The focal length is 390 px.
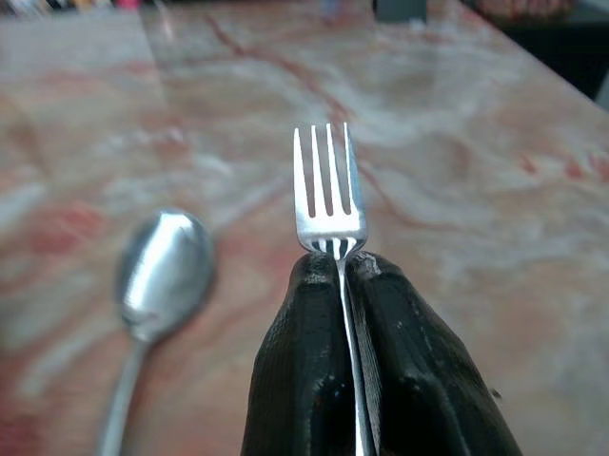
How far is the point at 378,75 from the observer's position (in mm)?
363

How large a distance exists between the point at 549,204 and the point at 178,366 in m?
0.194

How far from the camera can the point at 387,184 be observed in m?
0.223

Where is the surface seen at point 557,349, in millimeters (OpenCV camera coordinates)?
(91, 45, 139)

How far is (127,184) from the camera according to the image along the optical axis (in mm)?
242

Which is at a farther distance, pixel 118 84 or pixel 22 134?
pixel 118 84

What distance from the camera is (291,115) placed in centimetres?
30.5

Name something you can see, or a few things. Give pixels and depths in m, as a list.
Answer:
- spoon [158,275]: 0.154 m
- fork [331,227]: 0.124 m

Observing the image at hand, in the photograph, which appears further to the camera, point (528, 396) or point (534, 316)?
point (534, 316)

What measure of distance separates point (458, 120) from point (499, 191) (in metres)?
0.091

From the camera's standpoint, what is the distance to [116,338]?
0.505 ft

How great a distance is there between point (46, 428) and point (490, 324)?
6.33 inches

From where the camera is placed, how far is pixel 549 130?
26.1 centimetres

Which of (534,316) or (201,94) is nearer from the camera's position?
(534,316)

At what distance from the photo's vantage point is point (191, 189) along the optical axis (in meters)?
0.233

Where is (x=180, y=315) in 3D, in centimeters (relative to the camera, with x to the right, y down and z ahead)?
(-4.8, 3.5, 15.1)

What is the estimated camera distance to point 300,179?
0.153 metres

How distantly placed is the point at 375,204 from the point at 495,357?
9.7cm
